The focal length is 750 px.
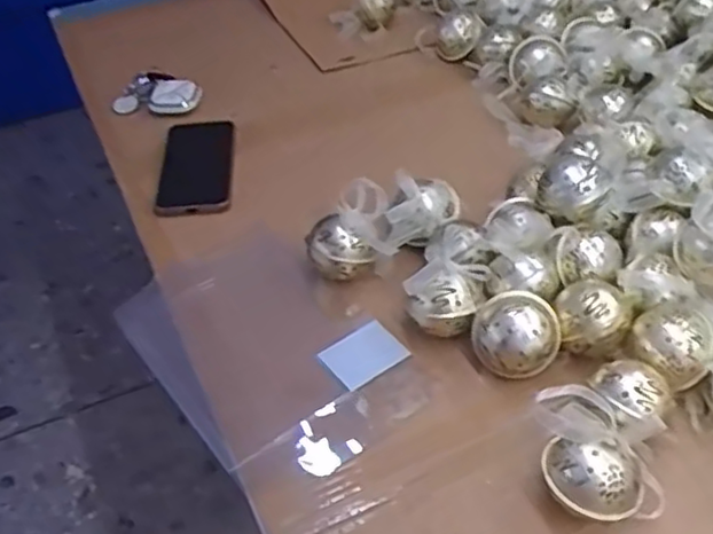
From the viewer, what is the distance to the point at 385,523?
46.8 centimetres

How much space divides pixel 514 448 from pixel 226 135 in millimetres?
452

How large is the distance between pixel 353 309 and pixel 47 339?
124.4 centimetres

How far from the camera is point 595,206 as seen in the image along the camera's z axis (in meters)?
0.583

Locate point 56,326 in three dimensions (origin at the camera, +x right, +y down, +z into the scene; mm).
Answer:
(-679, 134, 1691)

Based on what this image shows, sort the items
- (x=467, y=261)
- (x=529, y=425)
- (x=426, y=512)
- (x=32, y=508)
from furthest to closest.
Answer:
(x=32, y=508), (x=467, y=261), (x=529, y=425), (x=426, y=512)

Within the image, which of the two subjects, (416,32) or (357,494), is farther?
(416,32)

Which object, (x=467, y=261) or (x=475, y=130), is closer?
(x=467, y=261)

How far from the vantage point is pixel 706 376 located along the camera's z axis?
50.8 cm

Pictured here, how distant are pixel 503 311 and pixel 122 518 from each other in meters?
1.090

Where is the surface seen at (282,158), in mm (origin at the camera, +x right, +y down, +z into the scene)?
(-79, -116, 799)

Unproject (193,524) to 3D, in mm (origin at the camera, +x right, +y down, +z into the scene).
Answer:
(-300, 473, 1372)

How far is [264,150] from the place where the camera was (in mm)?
811

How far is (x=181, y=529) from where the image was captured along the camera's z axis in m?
1.363

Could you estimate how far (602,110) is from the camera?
75.2 cm

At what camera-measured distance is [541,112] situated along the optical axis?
2.546 ft

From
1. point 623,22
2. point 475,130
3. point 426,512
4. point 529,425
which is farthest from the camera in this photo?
point 623,22

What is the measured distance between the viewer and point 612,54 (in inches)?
32.04

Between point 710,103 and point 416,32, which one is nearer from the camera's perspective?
point 710,103

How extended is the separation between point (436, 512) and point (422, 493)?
0.016 m

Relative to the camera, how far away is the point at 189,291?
628 millimetres

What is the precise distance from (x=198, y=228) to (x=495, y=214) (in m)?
0.286

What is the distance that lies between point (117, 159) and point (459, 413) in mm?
475
